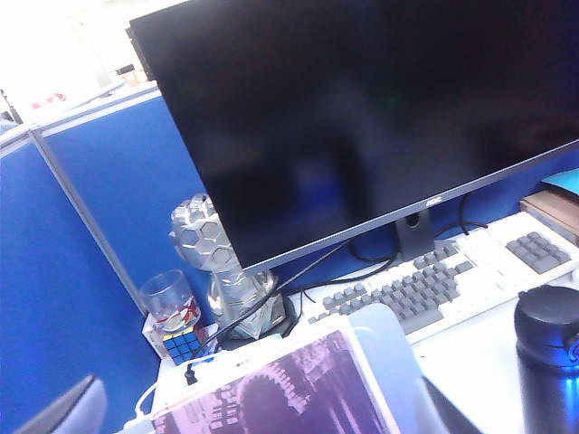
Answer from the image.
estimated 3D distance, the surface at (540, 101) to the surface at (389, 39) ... 25.3 centimeters
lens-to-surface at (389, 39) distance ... 51.7 centimeters
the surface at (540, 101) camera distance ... 59.4 centimeters
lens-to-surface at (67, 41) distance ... 362.9 centimeters
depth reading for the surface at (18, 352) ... 43.5 centimeters
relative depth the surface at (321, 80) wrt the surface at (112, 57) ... -340.7 centimeters
